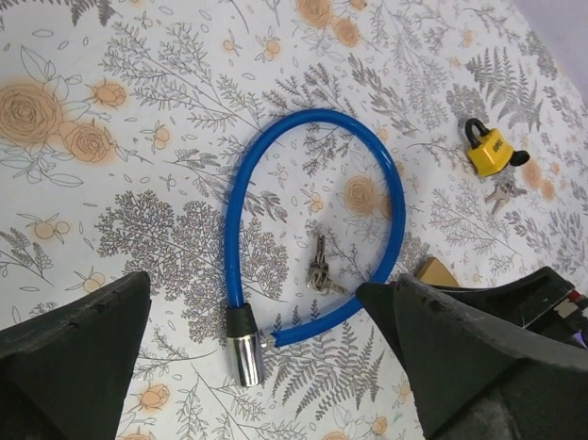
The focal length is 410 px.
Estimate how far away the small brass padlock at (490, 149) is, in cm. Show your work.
True span ≈ 4.6 cm
Edges: (476, 169), (501, 135)
Span in pixels = √((501 − 476)² + (169 − 135)²) = 42 px
Distance = focal length × true span / span in pixels = 410 × 4.6 / 42 = 44.9 cm
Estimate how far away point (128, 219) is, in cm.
29.1
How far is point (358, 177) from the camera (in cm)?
39.0
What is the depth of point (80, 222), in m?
0.28
